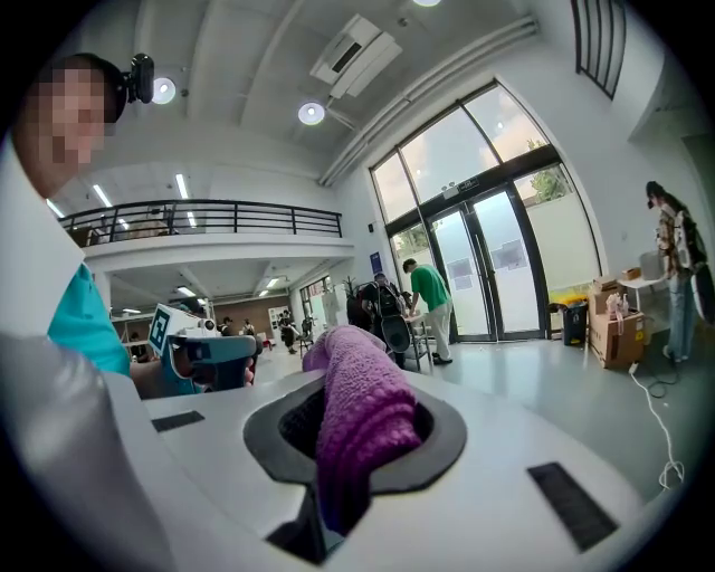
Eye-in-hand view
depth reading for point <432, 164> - 2.83 meters
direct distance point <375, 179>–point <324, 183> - 1.58 meters
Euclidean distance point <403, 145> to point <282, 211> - 3.26 meters
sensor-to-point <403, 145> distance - 3.21 meters
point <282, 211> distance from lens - 3.62 meters
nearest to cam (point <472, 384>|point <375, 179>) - Point <472, 384>
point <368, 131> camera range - 2.98 meters
